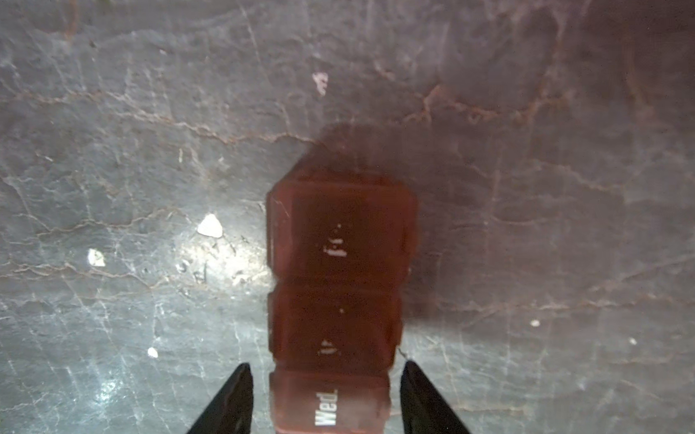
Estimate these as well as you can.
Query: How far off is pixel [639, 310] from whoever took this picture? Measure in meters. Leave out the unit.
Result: 0.113
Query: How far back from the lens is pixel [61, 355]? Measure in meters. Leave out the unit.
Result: 0.113
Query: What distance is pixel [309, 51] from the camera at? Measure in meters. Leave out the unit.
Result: 0.083
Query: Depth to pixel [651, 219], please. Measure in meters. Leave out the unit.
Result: 0.102
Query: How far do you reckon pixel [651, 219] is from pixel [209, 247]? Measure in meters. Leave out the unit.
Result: 0.152
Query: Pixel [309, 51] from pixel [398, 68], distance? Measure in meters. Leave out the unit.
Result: 0.027
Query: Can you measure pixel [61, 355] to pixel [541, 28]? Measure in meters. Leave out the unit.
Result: 0.211
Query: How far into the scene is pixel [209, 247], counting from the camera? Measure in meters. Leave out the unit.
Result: 0.100
